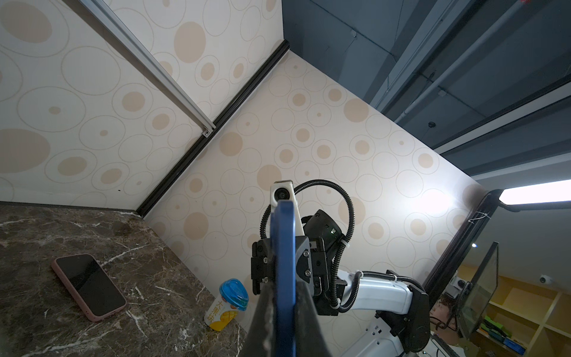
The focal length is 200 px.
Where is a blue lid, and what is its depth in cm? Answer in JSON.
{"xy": [233, 290], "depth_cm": 57.0}
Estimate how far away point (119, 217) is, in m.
0.659
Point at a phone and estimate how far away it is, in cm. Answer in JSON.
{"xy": [100, 299], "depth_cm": 39.6}
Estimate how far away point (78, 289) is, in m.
0.380
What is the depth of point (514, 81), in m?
1.897
